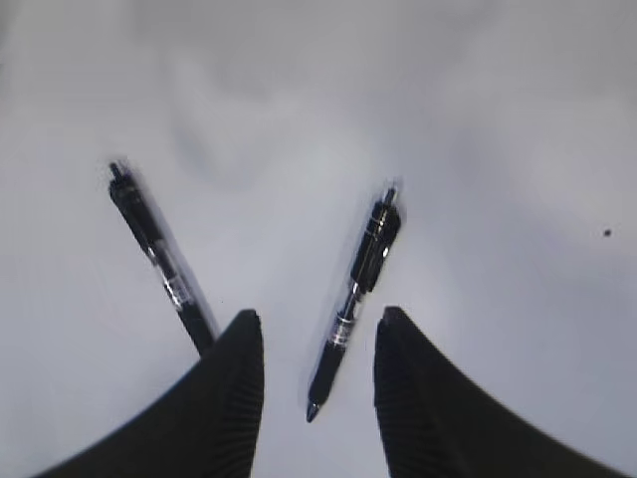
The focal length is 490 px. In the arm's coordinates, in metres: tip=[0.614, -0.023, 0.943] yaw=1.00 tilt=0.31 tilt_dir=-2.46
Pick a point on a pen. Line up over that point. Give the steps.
Pen: pixel (383, 224)
Spot straight below the gripper: (389, 185)
Gap right in the image ~ -0.001 m
Gap up in the image ~ -0.017 m
Image right, in the arm's axes = (cos(yaw), sin(yaw)) = (cos(1.00), sin(1.00)) = (0.540, 0.841)
Image up, in the arm's axes = (-sin(yaw), cos(yaw)) = (-0.841, 0.540)
Move = gap right * image right + gap up * image up = -0.001 * (0.540, 0.841) + (-0.017) * (-0.841, 0.540) = (0.014, -0.010) m
Goal = tip + move = (0.614, -0.023) + (0.014, -0.010) = (0.628, -0.033) m
Length of the move = sqrt(0.014**2 + (-0.010)**2) = 0.017 m
Lined up before moving (within 0.02 m)? 0.017 < 0.02, so yes
